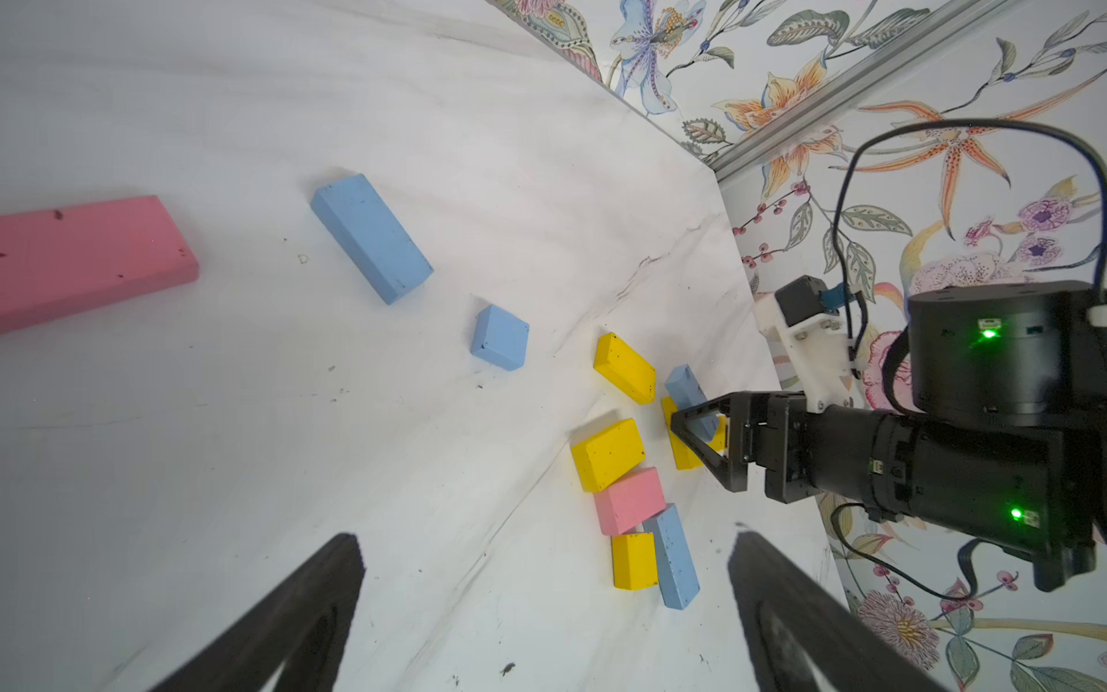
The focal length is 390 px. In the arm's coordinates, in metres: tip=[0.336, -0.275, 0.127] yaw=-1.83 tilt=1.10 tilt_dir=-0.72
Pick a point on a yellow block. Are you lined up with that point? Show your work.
Yellow block: pixel (620, 364)
Going straight down, the gripper lands at: (379, 549)
Error right in the picture ~ 0.160 m
Error up in the picture ~ 0.120 m
Picture right, in the arm's axes = (cos(yaw), sin(yaw)) = (cos(-1.83), sin(-1.83)) = (-0.256, -0.967)
Picture up, in the arm's axes = (-sin(yaw), cos(yaw)) = (0.967, -0.256)
Move = error right * picture right + error up * picture up = 0.160 * (-0.256, -0.967) + 0.120 * (0.967, -0.256) = (0.075, -0.185) m
Target = tip + move = (0.336, -0.275) + (0.075, -0.185) = (0.411, -0.460) m
Length of the move = sqrt(0.075**2 + (-0.185)**2) = 0.200 m
Lined up (within 0.02 m)? 0.200 >= 0.02, so no
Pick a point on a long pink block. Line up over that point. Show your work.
Long pink block: pixel (113, 251)
Going straight down, the gripper lands at: (379, 549)
Error right in the picture ~ -0.113 m
Error up in the picture ~ 0.088 m
Picture right, in the arm's axes = (cos(yaw), sin(yaw)) = (cos(-1.83), sin(-1.83)) = (-0.256, -0.967)
Picture up, in the arm's axes = (-sin(yaw), cos(yaw)) = (0.967, -0.256)
Move = error right * picture right + error up * picture up = -0.113 * (-0.256, -0.967) + 0.088 * (0.967, -0.256) = (0.114, 0.087) m
Target = tip + move = (0.336, -0.275) + (0.114, 0.087) = (0.450, -0.188) m
Length of the move = sqrt(0.114**2 + 0.087**2) = 0.143 m
Lined up before the move (within 0.02 m)? 0.143 >= 0.02, so no
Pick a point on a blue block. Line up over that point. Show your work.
Blue block: pixel (347, 205)
Going straight down, the gripper lands at: (379, 549)
Error right in the picture ~ -0.049 m
Error up in the picture ~ 0.145 m
Picture right, in the arm's axes = (cos(yaw), sin(yaw)) = (cos(-1.83), sin(-1.83)) = (-0.256, -0.967)
Picture up, in the arm's axes = (-sin(yaw), cos(yaw)) = (0.967, -0.256)
Move = error right * picture right + error up * picture up = -0.049 * (-0.256, -0.967) + 0.145 * (0.967, -0.256) = (0.153, 0.010) m
Target = tip + move = (0.336, -0.275) + (0.153, 0.010) = (0.489, -0.265) m
Length of the move = sqrt(0.153**2 + 0.010**2) = 0.153 m
Lined up before the move (within 0.02 m)? 0.153 >= 0.02, so no
